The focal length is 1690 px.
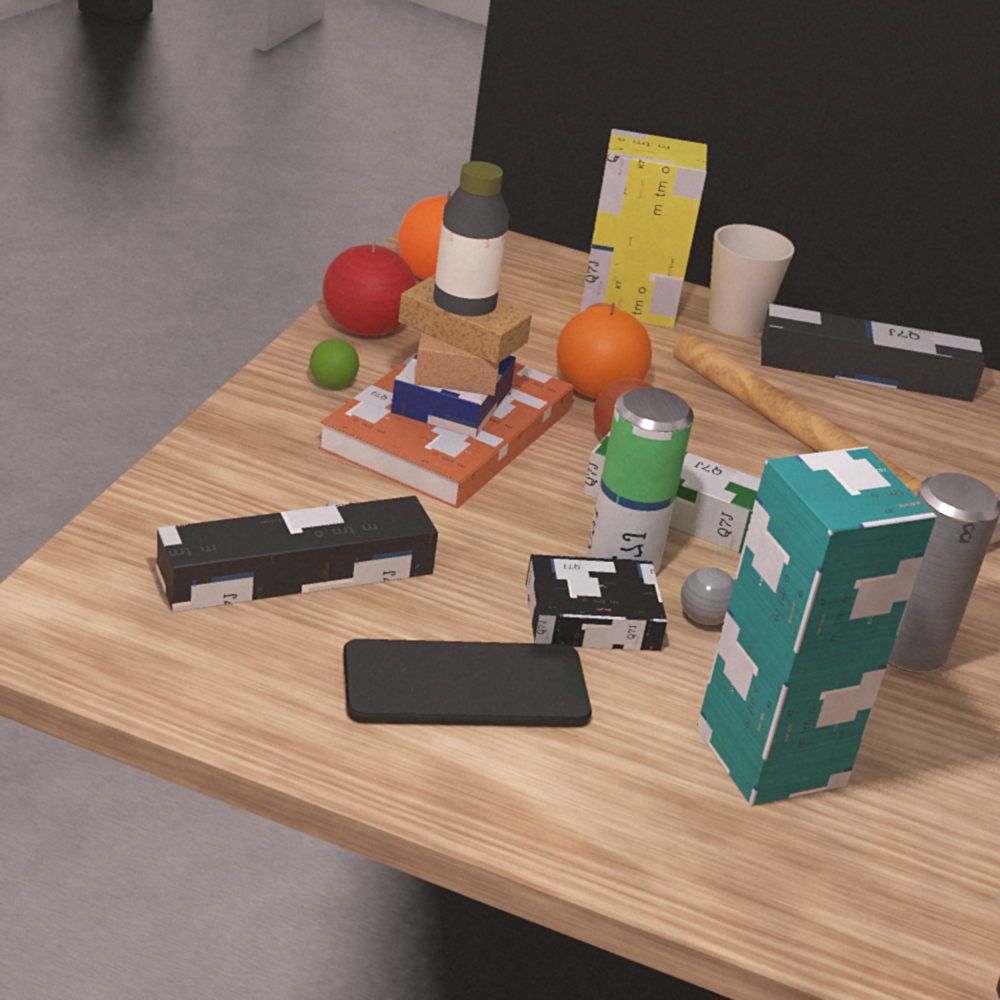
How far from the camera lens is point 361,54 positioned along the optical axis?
3987 mm

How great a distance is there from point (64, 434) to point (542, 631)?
1.574 m

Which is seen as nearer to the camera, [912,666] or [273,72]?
[912,666]

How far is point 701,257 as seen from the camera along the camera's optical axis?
5.720 ft

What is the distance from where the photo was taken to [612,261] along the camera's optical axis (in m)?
1.483

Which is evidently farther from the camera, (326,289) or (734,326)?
(734,326)

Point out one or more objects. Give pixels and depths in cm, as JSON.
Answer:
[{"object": "book", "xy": [439, 449], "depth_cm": 125.5}, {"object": "can", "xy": [640, 475], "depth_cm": 113.2}]

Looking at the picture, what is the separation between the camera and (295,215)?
3231 millimetres

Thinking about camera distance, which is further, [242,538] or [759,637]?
[242,538]

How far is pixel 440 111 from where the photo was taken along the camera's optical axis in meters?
3.758

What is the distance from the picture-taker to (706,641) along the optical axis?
45.08 inches

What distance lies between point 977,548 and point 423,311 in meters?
0.439

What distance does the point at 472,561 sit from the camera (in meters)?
1.186

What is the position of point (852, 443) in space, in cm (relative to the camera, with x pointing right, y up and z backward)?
(27.9, 4.5, -133.7)

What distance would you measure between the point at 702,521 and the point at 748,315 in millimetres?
328

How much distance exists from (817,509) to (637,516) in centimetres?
24.6

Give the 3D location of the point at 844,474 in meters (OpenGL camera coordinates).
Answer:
(0.194, 0.014, -0.951)

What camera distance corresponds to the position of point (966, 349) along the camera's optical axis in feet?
4.810
